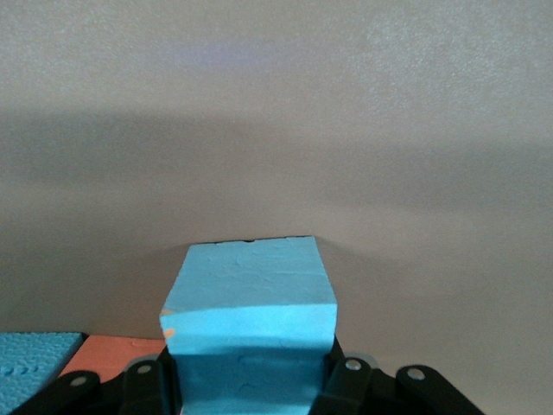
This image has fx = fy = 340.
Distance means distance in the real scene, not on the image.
Measure how far point (407,379) and point (83,198) are from each other.
16.1 cm
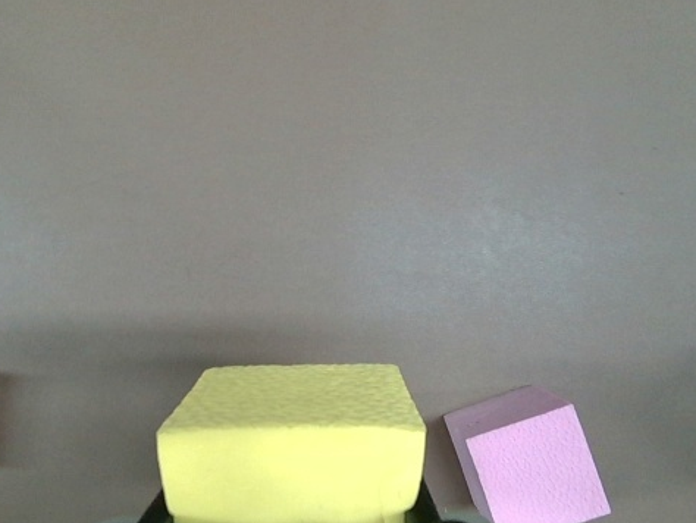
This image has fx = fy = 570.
Measure how far point (426,345) and point (140,363) are from each other.
18.3 cm
